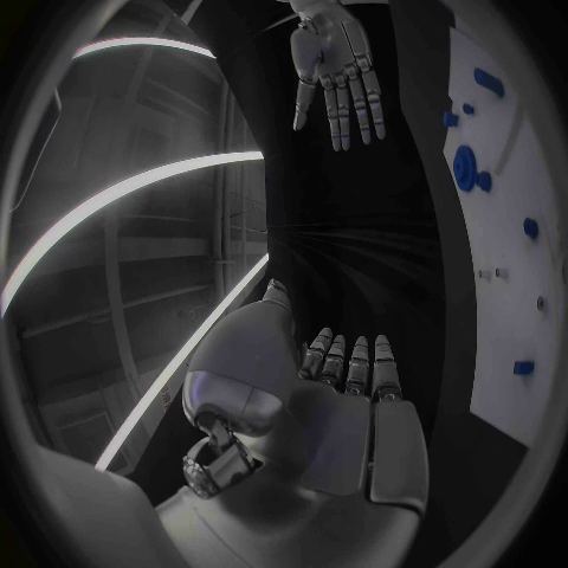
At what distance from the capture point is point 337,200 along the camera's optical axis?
112.0cm

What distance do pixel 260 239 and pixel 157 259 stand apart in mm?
2458

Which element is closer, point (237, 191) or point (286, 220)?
point (286, 220)

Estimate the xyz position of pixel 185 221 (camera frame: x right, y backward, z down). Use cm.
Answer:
(-154.4, -211.3, -77.0)

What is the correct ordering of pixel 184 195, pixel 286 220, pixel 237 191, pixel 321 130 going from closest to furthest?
1. pixel 321 130
2. pixel 286 220
3. pixel 184 195
4. pixel 237 191

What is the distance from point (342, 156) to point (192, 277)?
242.3 centimetres

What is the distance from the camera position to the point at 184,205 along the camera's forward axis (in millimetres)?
2052

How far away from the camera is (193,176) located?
2.11 m

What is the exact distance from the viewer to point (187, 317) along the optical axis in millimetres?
2308

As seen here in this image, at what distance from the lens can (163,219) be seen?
1.79 m

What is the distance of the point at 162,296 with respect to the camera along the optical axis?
1832mm

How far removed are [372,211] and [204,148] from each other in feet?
8.01

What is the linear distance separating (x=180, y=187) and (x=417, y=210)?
2.78m

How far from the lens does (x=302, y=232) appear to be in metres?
1.30

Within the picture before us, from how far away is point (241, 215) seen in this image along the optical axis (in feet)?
10.61

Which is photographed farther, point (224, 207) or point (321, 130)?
point (224, 207)

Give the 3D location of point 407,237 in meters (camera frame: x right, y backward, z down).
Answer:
(0.783, -0.854, -0.247)

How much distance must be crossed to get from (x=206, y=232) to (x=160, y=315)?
132.2 centimetres

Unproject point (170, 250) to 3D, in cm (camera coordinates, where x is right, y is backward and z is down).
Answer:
(-159.1, -187.8, -38.2)

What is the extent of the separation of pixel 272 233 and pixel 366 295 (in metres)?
0.96

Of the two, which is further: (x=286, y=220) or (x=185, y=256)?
(x=185, y=256)

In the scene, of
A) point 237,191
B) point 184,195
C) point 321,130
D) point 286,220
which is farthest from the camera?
point 237,191

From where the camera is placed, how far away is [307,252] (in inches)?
48.84
